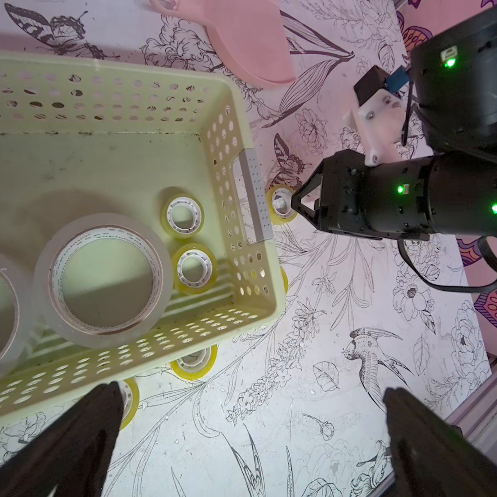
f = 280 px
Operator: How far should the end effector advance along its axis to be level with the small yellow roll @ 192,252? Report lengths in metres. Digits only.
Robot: 0.19
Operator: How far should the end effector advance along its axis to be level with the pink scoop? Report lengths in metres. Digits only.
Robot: 0.39
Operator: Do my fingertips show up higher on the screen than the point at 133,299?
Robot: no
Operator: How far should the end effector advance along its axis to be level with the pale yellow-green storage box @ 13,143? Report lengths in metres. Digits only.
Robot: 0.19
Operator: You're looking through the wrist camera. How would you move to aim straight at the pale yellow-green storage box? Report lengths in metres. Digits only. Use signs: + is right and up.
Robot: -0.21, 0.05
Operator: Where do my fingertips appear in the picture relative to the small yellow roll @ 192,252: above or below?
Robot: below
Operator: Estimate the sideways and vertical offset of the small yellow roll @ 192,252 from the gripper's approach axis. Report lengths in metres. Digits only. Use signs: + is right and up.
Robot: -0.06, -0.05
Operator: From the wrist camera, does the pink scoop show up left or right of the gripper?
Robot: left
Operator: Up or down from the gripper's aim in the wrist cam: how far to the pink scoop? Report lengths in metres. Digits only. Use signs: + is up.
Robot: 0.16
